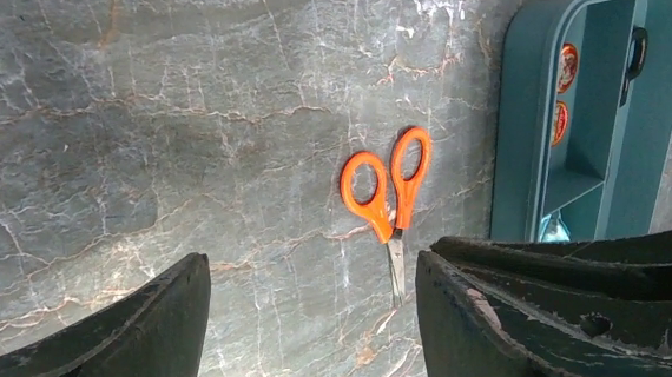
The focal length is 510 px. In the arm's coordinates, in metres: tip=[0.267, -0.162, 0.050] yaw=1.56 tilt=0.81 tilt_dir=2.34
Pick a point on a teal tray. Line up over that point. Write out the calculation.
Teal tray: at (581, 154)
Going straight down, the gripper lands at: (239, 219)
Offset right in the image ≈ 0.232 m
Offset up in the image ≈ -0.013 m (measured parallel to the ground, though from here the point appears above the landing spot)
Image right, in the arm's axes = (cos(yaw), sin(yaw)) = (cos(1.56), sin(1.56)) = (0.011, 1.000)
Image up, in the arm's axes = (-sin(yaw), cos(yaw)) = (-1.000, 0.011)
Move = offset right × image right + offset up × image up = 0.232 × (0.011, 1.000) + (-0.013) × (-1.000, 0.011) = (0.016, 0.232) m
Target = tip + move = (0.267, -0.162) + (0.016, 0.232) = (0.283, 0.070) m
Length of the move = √(0.016² + 0.232²) = 0.233 m
Lined up already (within 0.02 m)? 0.233 ≥ 0.02, so no
